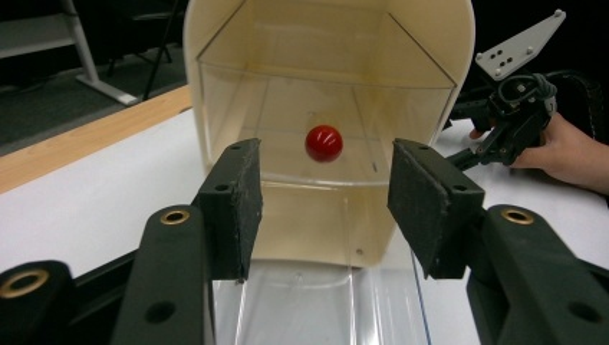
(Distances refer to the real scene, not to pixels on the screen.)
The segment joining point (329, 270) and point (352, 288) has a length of 2.2 cm.
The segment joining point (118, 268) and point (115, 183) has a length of 28.0 cm.
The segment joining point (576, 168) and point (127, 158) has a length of 49.2 cm.
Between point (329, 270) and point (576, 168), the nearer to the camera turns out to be point (329, 270).
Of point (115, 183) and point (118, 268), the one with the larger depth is point (115, 183).
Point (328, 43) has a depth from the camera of 28.8 cm.
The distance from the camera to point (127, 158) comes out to 33.8 cm.
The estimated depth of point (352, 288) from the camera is 24.2 cm.
